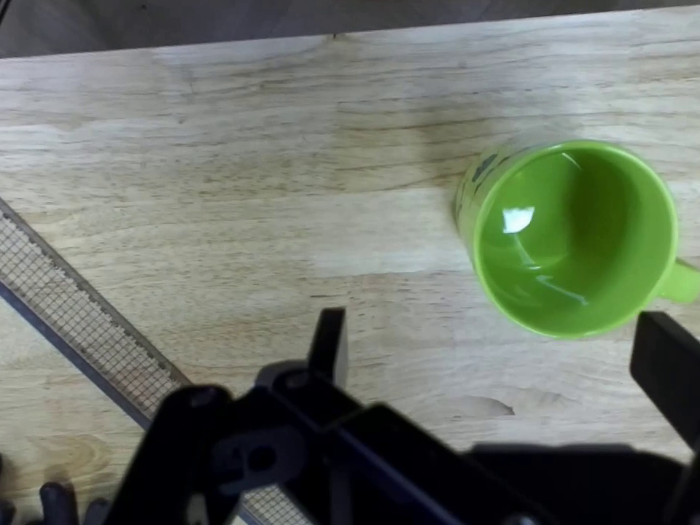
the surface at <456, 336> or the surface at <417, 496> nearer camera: The surface at <417, 496>
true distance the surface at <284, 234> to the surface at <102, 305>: 0.126 meters
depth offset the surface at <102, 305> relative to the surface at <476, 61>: 0.060 meters
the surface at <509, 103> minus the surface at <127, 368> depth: -0.067 meters
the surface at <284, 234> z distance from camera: 0.327 meters
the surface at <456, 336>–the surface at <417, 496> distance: 0.263 meters
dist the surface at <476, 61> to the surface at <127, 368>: 0.287 meters
